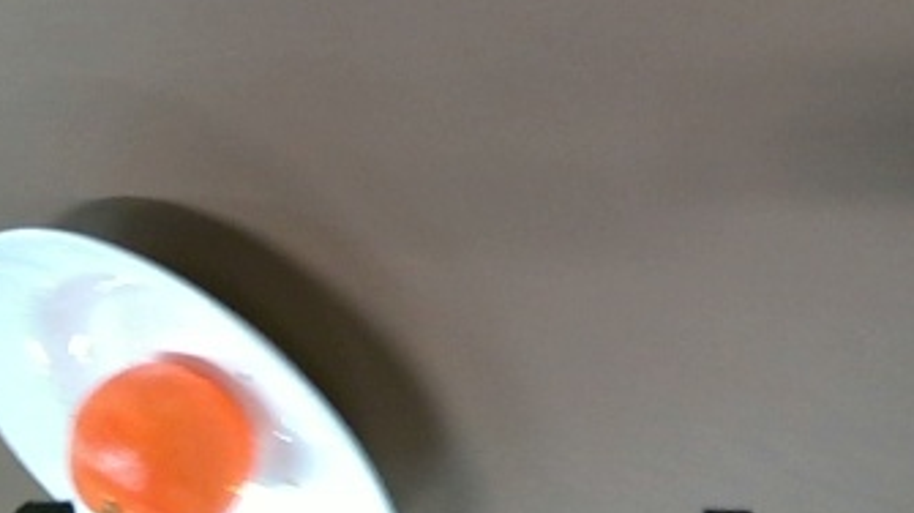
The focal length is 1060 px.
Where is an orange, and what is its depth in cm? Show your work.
Position in the image: (162, 432)
Edge pixels: (100, 385), (225, 510)
Size in the image = √((225 − 100)² + (510 − 385)²) = 177 px
Actual size ≈ 7.1 cm
Distance from the camera = focal length × actual size ÷ size in the image = 1060 × 7.1 ÷ 177 = 42.5 cm
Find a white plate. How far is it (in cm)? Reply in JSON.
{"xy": [53, 309], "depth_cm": 44.3}
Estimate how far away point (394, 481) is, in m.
0.423
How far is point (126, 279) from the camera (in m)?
0.408
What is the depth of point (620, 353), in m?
0.324
